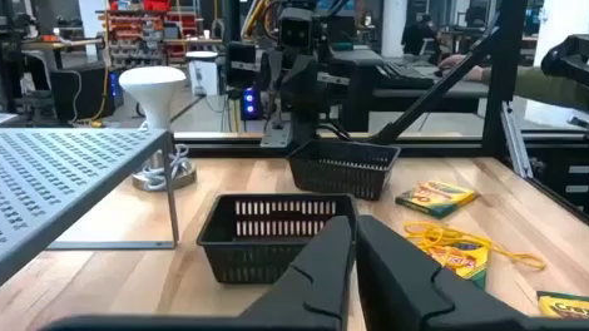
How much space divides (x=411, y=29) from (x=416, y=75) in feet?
9.260

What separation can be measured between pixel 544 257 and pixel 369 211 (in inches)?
8.33

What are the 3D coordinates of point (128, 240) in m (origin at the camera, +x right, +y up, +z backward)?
(-0.195, -0.088, -0.488)

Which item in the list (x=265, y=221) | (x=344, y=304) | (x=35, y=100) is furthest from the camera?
(x=35, y=100)

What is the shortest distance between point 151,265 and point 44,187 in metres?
0.177

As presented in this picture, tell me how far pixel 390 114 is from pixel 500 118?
45.1cm

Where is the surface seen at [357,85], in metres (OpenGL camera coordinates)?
(0.181, 0.227, -1.146)

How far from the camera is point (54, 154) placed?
357 mm

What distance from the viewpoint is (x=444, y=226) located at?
0.501m

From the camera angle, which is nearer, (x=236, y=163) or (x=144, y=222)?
(x=144, y=222)

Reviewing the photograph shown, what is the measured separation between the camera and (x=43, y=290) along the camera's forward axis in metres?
0.401

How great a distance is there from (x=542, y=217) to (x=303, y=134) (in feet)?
1.336

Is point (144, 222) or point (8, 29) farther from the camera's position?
point (8, 29)

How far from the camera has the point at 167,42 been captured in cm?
408.5

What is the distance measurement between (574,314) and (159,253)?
40.8 cm

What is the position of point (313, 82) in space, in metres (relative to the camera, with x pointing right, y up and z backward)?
(0.028, 0.116, -0.561)

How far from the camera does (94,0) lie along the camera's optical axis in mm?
4034

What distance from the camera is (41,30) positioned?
13.729 ft

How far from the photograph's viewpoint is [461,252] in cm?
42.1

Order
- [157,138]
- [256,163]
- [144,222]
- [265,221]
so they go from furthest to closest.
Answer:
1. [256,163]
2. [144,222]
3. [265,221]
4. [157,138]

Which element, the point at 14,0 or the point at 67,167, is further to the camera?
the point at 14,0

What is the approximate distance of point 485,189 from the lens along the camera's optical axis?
60.8 cm

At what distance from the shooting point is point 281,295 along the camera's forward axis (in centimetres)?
6.4
